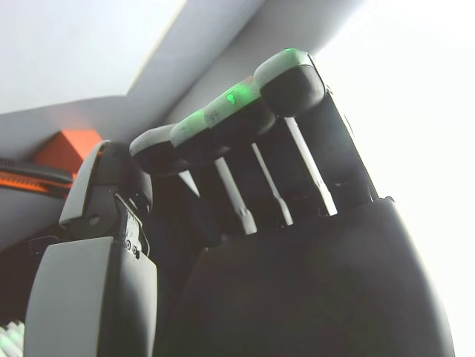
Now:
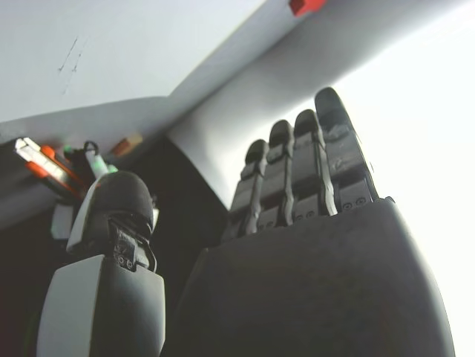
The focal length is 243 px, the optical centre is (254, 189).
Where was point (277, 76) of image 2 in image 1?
[245, 66]
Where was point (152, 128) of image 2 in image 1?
[126, 135]
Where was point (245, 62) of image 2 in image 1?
[209, 56]
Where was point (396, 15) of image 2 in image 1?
out of view
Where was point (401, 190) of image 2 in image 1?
[389, 170]
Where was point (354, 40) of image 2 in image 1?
[316, 17]
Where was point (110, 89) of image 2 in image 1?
[51, 88]
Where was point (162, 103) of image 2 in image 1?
[126, 105]
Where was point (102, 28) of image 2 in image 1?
out of view
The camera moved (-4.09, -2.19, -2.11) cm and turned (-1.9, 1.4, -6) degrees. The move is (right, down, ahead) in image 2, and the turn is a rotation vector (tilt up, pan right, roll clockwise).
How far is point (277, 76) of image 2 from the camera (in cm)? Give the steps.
In image 1: (245, 66)
Lens distortion: small
Without the rotation = (245, 66) rotated by (1.9, -1.4, 6) degrees = (252, 55)
Disparity in x = 252 - 277 = -25 px
Pixels from centre = 252 - 254 = -2 px
Depth = (focal length * move right - pixels from centre * move ahead) / disparity = (243 * (-4.09) - (-2) * (-2.11)) / (-25) = (-993.87 - 4.22) / (-25) = -998.09 / (-25) = 39.9 cm
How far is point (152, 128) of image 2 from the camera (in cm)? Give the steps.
In image 1: (126, 135)
Lens distortion: small
Without the rotation = (126, 135) rotated by (1.9, -1.4, 6) degrees = (124, 112)
Disparity in x = 124 - 152 = -28 px
Pixels from centre = 124 - 254 = -130 px
Depth = (focal length * move right - pixels from centre * move ahead) / disparity = (243 * (-4.09) - (-130) * (-2.11)) / (-28) = (-993.87 - 274.3) / (-28) = -1268.17 / (-28) = 45.3 cm
